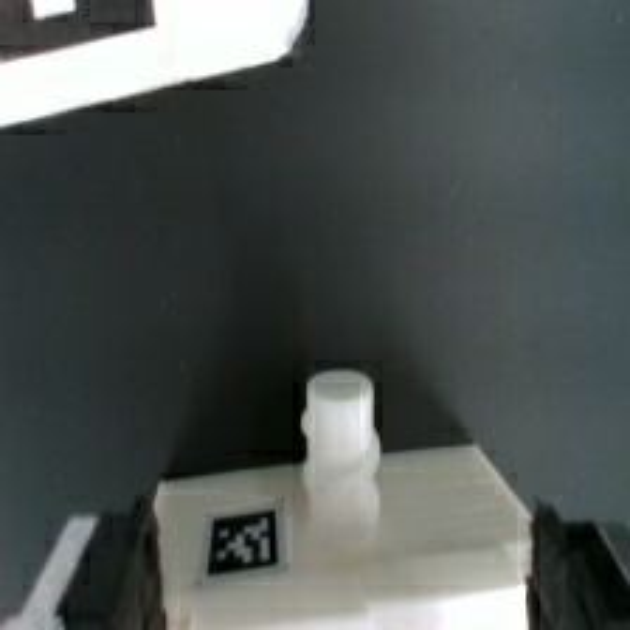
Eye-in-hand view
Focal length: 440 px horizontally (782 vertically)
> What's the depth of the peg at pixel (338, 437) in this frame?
Roughly 12.9 cm.
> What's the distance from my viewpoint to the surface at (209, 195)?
Roughly 15.5 cm.
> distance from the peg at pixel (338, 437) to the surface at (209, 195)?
Roughly 6.7 cm.
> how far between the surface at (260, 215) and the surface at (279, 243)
Roughly 0.9 cm.
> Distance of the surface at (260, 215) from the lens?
Roughly 15.8 cm.
